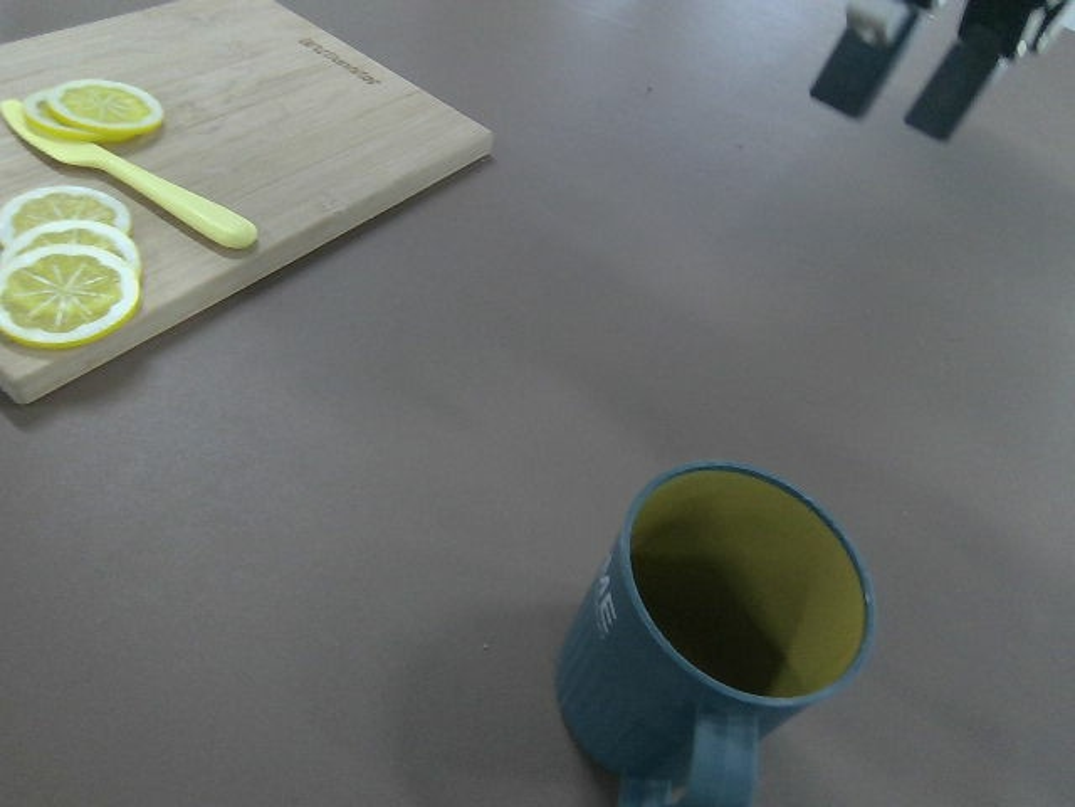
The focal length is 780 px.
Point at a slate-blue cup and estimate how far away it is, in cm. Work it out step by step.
Pixel: (726, 617)
Edges: (600, 763), (813, 503)
Size in pixels = √((813 − 600)² + (763 − 503)²) = 336 px
Real size ≈ 11.9 cm
Distance = focal length × real size ÷ size in pixels = 780 × 11.9 ÷ 336 = 27.6 cm
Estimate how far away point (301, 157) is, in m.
0.457
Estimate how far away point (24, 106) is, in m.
0.414
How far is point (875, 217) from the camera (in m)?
0.600
